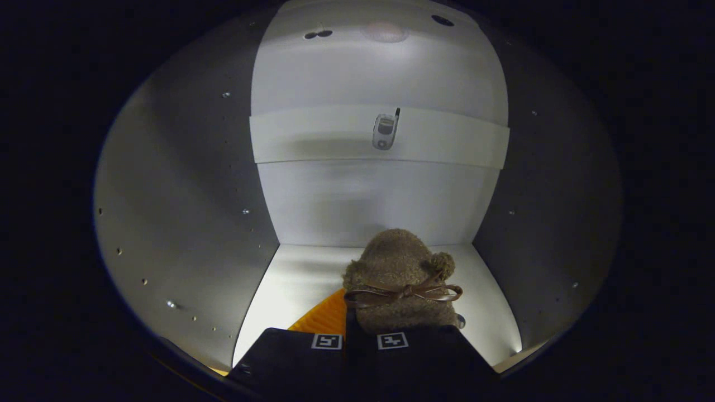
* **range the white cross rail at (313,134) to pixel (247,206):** 12.8 centimeters.
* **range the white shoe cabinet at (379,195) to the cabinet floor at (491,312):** 23.6 centimeters.
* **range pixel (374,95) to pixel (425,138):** 8.2 centimeters.
